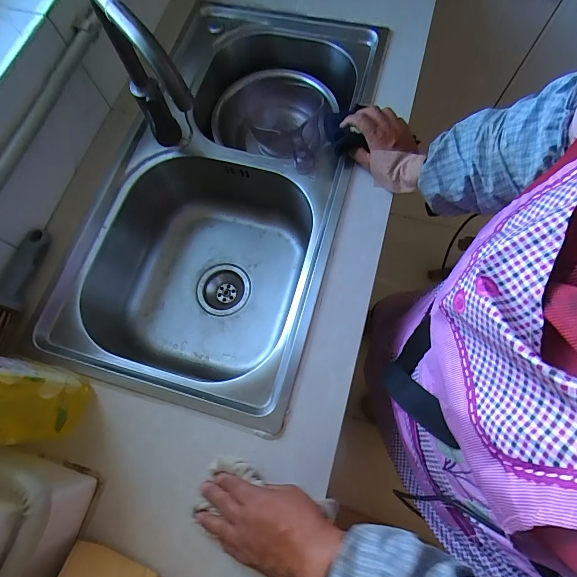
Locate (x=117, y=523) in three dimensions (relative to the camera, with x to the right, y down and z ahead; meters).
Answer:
(-0.209, 0.289, 0.426)

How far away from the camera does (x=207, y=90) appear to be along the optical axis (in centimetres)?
82.2

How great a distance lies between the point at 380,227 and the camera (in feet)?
1.719

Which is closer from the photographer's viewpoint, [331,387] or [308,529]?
[308,529]

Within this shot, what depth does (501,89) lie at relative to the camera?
1035 mm

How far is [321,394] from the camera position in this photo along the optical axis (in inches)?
17.97

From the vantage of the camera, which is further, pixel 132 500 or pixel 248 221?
pixel 248 221

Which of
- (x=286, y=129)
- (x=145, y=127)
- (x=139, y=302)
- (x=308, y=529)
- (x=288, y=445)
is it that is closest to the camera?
(x=308, y=529)

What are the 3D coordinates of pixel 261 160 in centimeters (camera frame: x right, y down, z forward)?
(-4.5, -22.0, 58.9)

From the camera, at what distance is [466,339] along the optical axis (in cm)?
24.8

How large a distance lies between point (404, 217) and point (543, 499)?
126.0cm

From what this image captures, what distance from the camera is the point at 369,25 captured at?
651 millimetres

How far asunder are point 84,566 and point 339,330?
1.269 feet

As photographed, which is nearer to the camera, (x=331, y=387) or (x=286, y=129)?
(x=331, y=387)

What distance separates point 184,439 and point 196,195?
1.439 feet

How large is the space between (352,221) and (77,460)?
50.6 cm

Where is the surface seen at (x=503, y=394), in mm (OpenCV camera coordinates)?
(134, 66, 210)

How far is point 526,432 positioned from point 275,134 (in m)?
0.623

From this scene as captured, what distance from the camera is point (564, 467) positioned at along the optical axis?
16.1cm

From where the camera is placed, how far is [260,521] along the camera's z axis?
1.162 feet

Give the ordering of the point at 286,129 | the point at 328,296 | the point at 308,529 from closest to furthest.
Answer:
the point at 308,529 → the point at 328,296 → the point at 286,129

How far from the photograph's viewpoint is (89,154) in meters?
0.621

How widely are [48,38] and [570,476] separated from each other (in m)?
0.727
